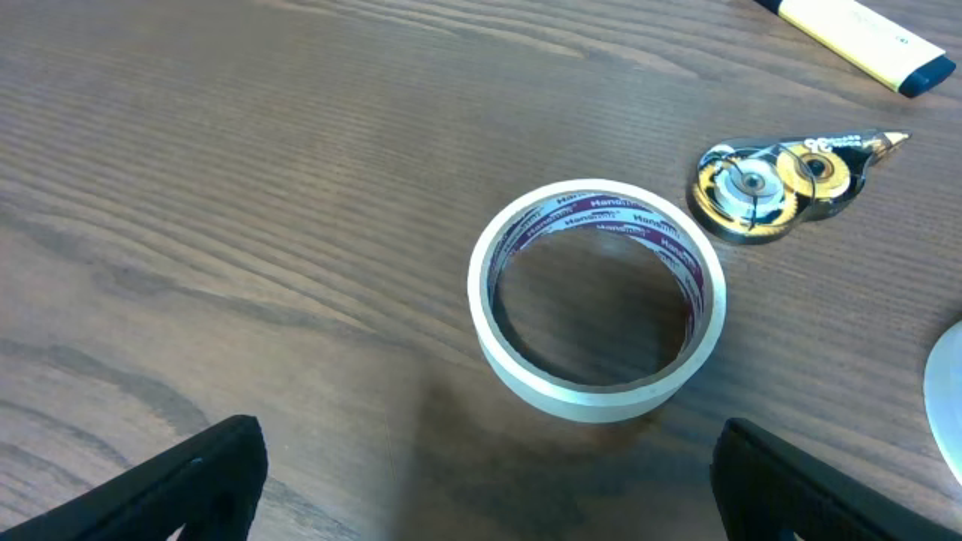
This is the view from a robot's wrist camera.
**Question:** In this image, would the yellow highlighter near (893,54) be right or left of the tape roll near (609,205)?
**Answer:** right

**Question:** Is the tape roll near (609,205) down or up from the yellow highlighter near (893,54) as it appears in the image?
**Answer:** down

